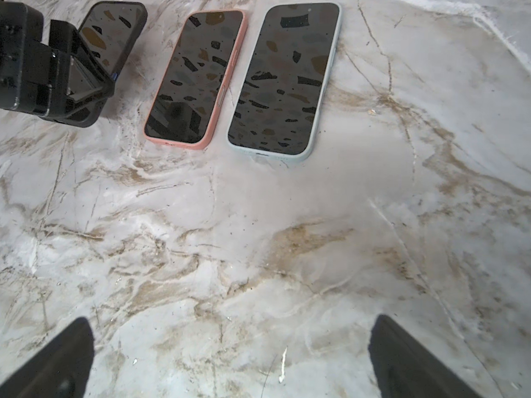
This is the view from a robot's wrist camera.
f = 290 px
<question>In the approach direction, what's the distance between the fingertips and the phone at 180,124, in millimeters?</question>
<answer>195 millimeters</answer>
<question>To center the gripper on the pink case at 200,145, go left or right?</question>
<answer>Left</answer>
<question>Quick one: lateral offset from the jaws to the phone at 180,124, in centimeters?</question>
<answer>Left by 4.6 centimeters</answer>
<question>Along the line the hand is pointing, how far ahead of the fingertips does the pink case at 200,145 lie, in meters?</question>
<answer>0.178 meters</answer>
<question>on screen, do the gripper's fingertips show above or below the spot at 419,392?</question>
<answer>Above</answer>
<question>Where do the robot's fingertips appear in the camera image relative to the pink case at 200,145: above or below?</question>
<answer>Below</answer>
